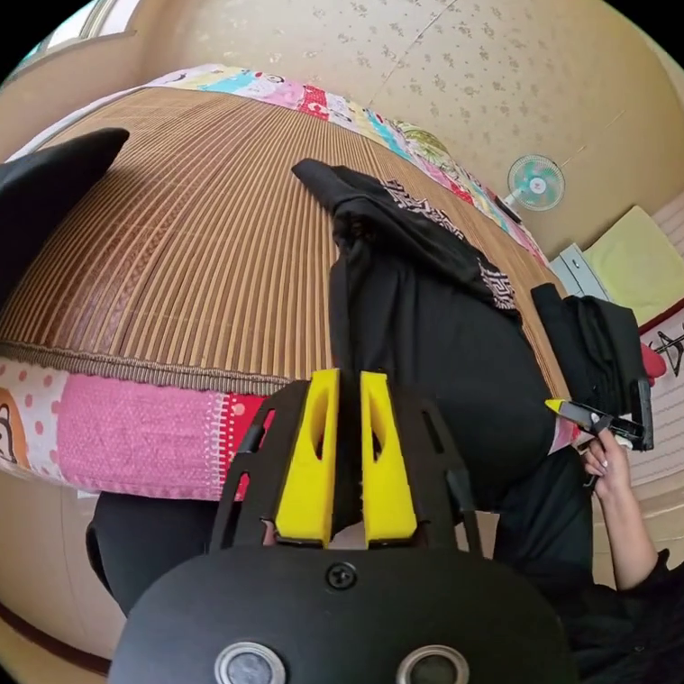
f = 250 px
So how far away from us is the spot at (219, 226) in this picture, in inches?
~12 in
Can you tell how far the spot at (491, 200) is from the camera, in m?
~1.63 m
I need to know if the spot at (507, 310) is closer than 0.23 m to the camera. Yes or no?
no
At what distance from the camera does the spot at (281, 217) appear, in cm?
~36 cm
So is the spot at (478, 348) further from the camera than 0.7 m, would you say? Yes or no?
no
